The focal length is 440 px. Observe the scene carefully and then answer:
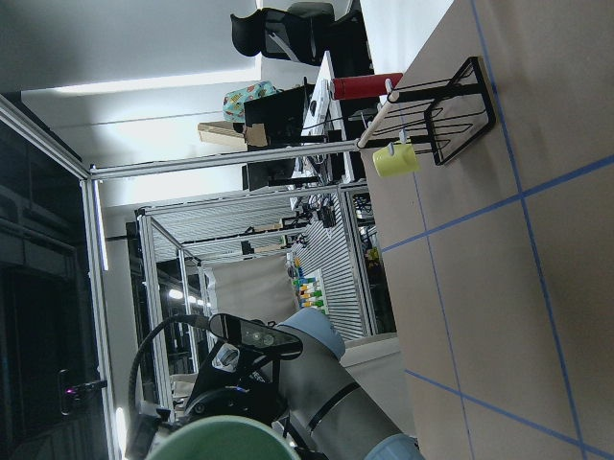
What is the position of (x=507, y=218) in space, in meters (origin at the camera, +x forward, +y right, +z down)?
(0.778, 0.353, -0.018)

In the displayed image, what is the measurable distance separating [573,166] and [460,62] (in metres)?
0.344

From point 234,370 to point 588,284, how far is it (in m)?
0.508

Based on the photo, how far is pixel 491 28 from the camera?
74.0cm

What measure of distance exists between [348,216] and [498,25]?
4.908 feet

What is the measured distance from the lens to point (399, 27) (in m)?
1.327

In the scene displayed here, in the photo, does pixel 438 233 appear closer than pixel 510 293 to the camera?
No

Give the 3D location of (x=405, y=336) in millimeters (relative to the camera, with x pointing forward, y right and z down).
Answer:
(1403, 311, 344)

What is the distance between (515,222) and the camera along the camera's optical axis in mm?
759

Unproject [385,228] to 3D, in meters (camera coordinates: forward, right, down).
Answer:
(1.445, 0.254, 0.000)

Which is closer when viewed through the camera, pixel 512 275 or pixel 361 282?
pixel 512 275

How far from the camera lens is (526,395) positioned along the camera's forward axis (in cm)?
80.4

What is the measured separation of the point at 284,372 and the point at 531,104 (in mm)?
539

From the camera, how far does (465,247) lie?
37.00 inches

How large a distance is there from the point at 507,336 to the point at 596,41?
0.528 m

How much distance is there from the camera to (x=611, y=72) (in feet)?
1.730

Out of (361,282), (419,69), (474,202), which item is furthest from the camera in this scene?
(361,282)

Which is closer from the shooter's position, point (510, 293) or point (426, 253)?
point (510, 293)

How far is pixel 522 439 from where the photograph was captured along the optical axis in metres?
0.836

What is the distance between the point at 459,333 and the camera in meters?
1.031

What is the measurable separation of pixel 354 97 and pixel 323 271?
5.303ft

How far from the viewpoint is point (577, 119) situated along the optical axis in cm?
59.1

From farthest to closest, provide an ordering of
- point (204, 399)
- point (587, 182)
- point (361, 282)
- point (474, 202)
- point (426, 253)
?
1. point (361, 282)
2. point (426, 253)
3. point (474, 202)
4. point (587, 182)
5. point (204, 399)
